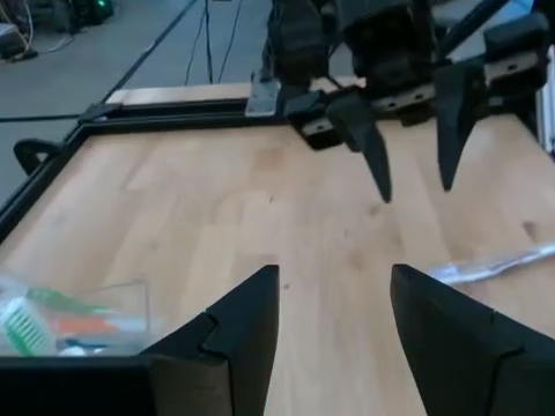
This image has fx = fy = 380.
Tell me which of the spot at x=243, y=393 and the spot at x=46, y=29 sits nearer to the lens. Answer in JSON.
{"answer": "spot at x=243, y=393"}
the depth at the spot at x=189, y=57, in meters? Answer in JSON.
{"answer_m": 3.40}
What's the z-distance of the spot at x=2, y=46 from the camera, in meters? Answer in JSON.
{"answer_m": 3.88}
Depth to the spot at x=31, y=108, please. In meters, please. Answer in JSON.
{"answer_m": 2.91}
dist the spot at x=46, y=29 to the spot at x=2, y=46, in meters? Answer in JSON.
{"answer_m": 0.70}
Depth-wise, how much farther is the spot at x=281, y=94 than the spot at x=500, y=355, in meters? Answer in JSON.
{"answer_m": 0.57}
Could you work out the distance between the spot at x=500, y=355 and the spot at x=31, y=108, in meters? Answer in JSON.
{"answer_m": 3.51}
